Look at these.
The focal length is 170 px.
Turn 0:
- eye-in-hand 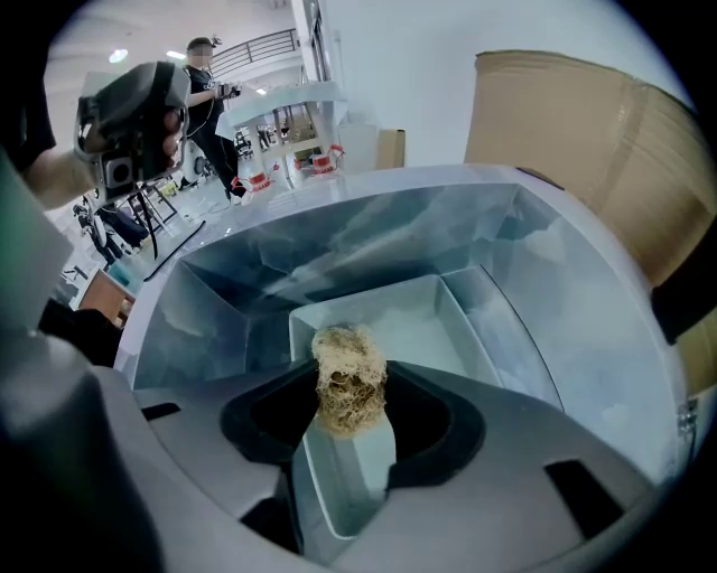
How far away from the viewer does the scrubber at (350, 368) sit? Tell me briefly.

It's 8.9 centimetres away.

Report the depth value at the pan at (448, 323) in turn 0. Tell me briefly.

Around 16.2 centimetres.

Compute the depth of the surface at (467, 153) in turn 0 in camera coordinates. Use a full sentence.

The camera is 30.3 centimetres from the surface at (467, 153) in turn 0.

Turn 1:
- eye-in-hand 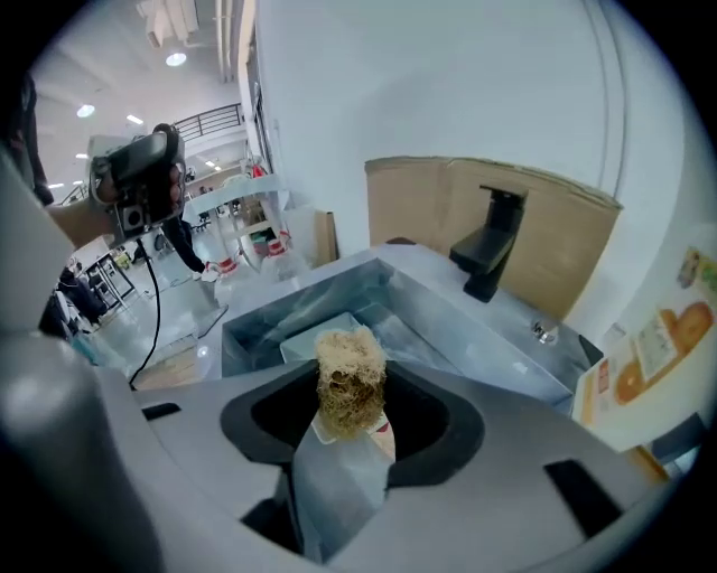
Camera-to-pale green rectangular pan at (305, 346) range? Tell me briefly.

Its depth is about 32.1 centimetres.

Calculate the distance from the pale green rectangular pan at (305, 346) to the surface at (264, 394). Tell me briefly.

roughly 28.9 centimetres

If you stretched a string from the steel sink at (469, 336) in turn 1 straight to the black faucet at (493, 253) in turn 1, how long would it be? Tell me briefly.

I get 15.0 centimetres.

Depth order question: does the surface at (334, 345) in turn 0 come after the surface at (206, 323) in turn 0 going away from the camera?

no

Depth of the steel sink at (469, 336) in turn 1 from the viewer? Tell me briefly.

It's about 22.1 centimetres away.

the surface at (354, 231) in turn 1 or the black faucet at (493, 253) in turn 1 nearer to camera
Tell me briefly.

Pretty sure it's the black faucet at (493, 253) in turn 1.

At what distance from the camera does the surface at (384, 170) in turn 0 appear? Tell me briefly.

It's about 13.9 centimetres away.

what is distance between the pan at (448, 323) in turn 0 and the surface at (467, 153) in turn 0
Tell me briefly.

About 41.1 centimetres apart.

